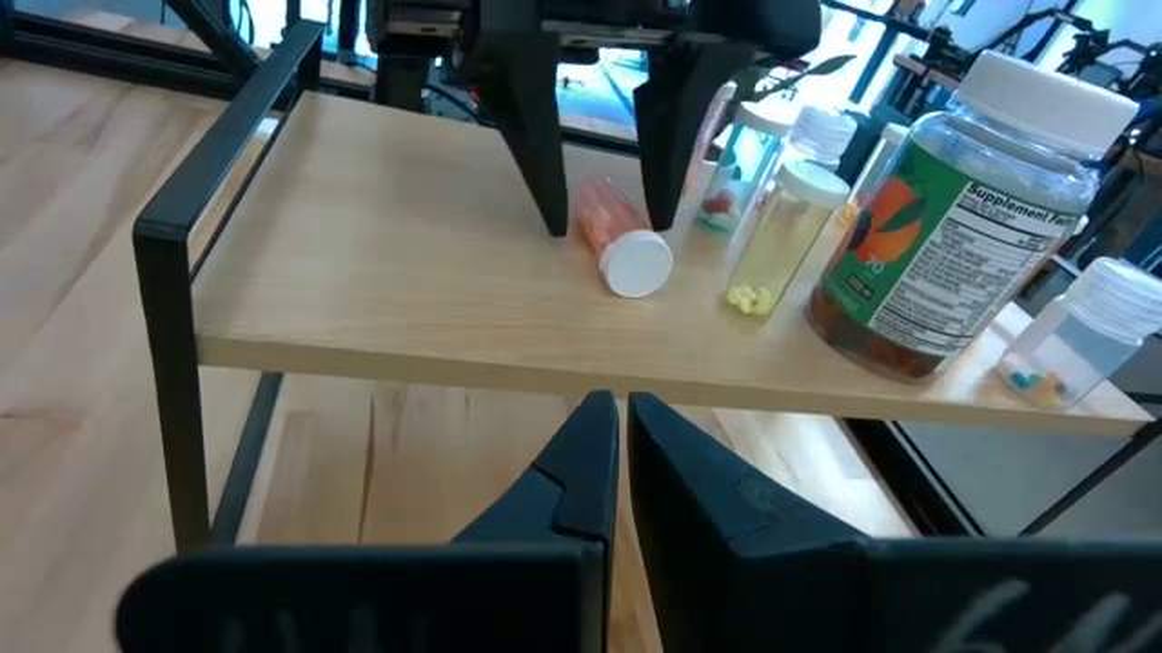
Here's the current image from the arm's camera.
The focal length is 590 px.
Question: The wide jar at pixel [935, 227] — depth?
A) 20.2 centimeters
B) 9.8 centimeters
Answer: A)

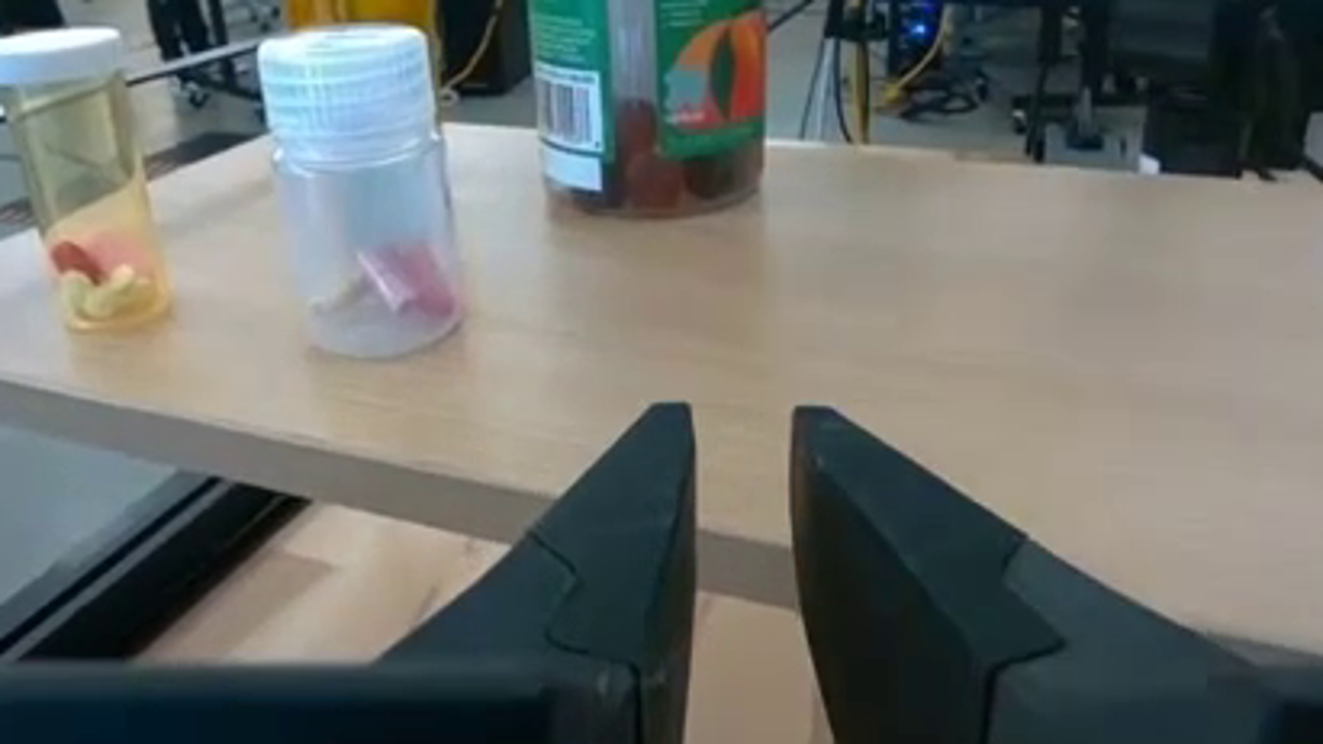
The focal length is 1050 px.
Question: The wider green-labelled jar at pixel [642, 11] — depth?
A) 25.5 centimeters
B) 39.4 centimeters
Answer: A)

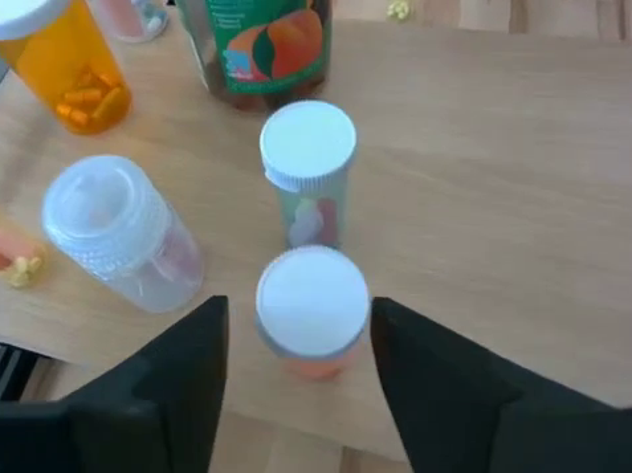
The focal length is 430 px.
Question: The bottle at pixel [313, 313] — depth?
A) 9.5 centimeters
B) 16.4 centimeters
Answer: A)

